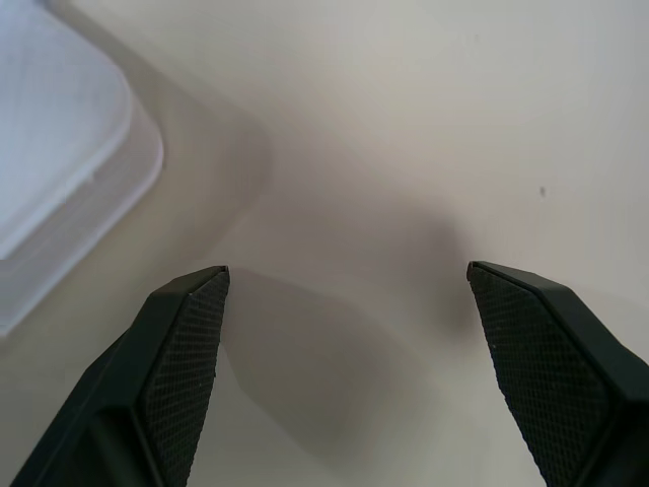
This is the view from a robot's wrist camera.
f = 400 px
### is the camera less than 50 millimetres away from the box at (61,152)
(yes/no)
No

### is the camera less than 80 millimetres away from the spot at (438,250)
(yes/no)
No

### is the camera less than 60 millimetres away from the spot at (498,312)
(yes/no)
No

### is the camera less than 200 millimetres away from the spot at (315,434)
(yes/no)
Yes

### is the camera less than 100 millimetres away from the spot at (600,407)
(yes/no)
Yes

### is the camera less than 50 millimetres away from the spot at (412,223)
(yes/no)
No

